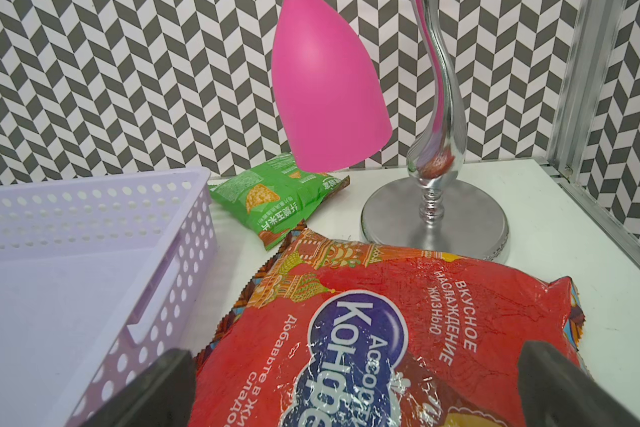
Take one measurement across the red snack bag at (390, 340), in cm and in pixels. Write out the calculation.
Physical size: about 23.0 cm
Edge pixels: (220, 340), (575, 340)
Size in the image = 575 - 220 = 355 px
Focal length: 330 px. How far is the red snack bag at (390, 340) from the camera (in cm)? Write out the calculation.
Distance = focal length * physical size / size in the image = 330 * 23.0 / 355 = 21.4 cm
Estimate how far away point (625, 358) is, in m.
0.232
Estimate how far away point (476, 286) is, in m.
0.229
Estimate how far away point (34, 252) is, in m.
0.348
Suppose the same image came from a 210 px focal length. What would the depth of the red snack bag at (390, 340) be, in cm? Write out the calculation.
Distance = focal length * physical size / size in the image = 210 * 23.0 / 355 = 13.6 cm
